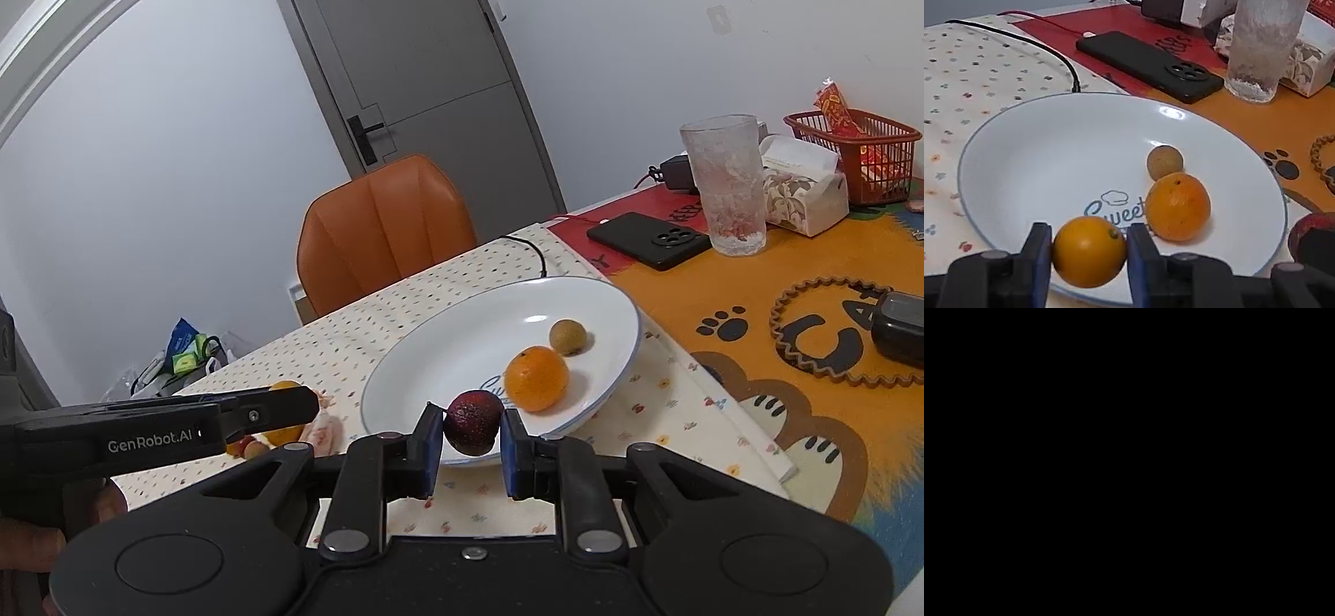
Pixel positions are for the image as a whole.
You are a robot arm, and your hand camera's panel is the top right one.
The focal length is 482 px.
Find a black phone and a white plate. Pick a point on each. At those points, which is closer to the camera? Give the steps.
Black phone: pixel (1150, 73), depth ≈ 49.7 cm
White plate: pixel (1047, 167), depth ≈ 33.4 cm
Compare the depths: 33.4 < 49.7
Answer: white plate
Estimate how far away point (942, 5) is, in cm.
175.6
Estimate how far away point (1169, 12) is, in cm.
63.8
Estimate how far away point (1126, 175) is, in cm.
34.3
